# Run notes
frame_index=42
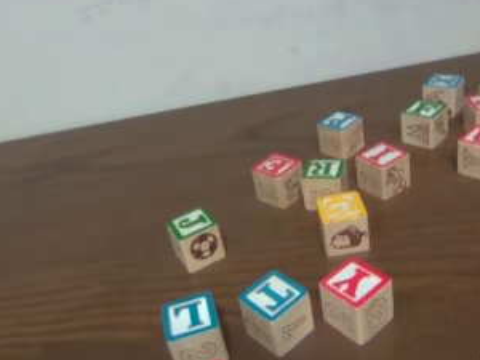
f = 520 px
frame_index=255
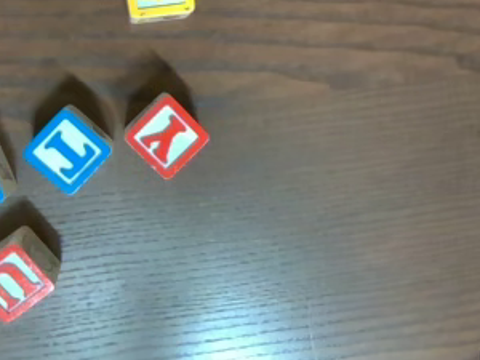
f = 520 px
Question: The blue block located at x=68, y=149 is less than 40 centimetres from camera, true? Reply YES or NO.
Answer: YES.

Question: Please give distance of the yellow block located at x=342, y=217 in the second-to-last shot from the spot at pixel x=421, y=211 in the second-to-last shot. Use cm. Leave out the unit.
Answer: 7.2

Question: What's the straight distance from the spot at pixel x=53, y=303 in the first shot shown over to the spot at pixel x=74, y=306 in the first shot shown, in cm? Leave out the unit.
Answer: 1.9

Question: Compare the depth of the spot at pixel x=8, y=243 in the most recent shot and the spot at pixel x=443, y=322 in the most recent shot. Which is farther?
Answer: spot at pixel x=443, y=322 in the most recent shot

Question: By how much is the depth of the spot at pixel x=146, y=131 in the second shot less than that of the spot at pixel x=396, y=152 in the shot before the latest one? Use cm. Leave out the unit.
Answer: 15.3

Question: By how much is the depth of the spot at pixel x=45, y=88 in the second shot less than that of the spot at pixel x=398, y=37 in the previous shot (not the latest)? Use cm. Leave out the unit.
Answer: 33.3

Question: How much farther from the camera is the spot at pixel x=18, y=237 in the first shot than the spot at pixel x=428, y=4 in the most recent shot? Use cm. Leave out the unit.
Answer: 16.3

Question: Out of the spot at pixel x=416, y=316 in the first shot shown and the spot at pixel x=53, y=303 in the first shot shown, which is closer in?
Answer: spot at pixel x=416, y=316 in the first shot shown

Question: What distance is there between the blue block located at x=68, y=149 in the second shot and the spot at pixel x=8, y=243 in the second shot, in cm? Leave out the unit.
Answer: 5.4

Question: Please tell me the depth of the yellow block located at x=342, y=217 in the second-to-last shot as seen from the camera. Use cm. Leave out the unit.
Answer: 34.7

